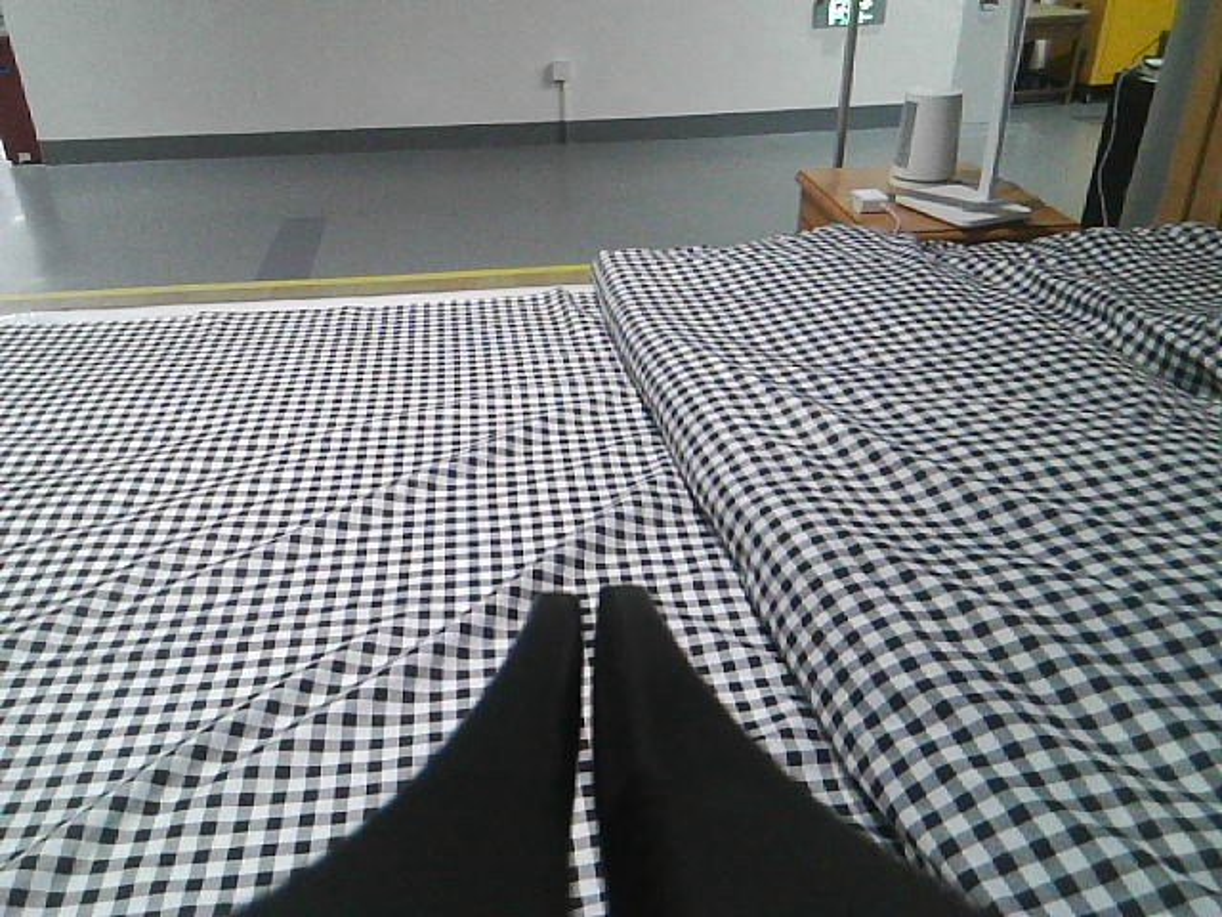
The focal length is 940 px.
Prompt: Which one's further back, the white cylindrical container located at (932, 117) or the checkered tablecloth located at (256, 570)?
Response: white cylindrical container

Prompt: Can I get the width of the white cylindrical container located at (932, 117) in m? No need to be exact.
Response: 0.11

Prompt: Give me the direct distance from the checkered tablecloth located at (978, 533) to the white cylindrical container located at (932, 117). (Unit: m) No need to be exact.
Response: 1.38

